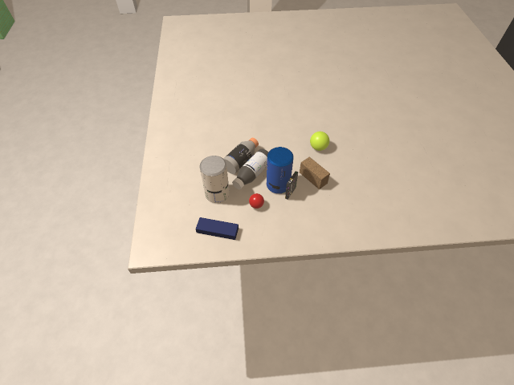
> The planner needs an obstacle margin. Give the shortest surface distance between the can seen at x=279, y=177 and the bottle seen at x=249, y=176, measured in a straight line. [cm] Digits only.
2.3
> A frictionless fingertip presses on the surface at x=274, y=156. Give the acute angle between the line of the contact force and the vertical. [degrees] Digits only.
2
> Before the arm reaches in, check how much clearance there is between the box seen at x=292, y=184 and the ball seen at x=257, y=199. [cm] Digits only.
6.0
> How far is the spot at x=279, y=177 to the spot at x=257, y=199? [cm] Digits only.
7.8
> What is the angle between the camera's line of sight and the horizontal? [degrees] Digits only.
54
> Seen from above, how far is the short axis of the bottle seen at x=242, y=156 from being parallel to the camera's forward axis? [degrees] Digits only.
53
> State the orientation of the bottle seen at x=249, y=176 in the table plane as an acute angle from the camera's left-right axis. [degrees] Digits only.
54
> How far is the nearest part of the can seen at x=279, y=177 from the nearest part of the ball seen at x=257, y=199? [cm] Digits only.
3.8
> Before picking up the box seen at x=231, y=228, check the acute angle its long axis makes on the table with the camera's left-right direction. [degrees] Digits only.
12
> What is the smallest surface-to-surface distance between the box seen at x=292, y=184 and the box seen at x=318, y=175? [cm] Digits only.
4.3
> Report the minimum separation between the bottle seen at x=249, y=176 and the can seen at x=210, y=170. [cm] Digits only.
1.2
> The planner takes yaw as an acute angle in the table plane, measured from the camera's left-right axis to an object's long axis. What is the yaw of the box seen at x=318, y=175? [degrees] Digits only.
50
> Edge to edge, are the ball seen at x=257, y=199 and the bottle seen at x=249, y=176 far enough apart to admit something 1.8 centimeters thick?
Yes.
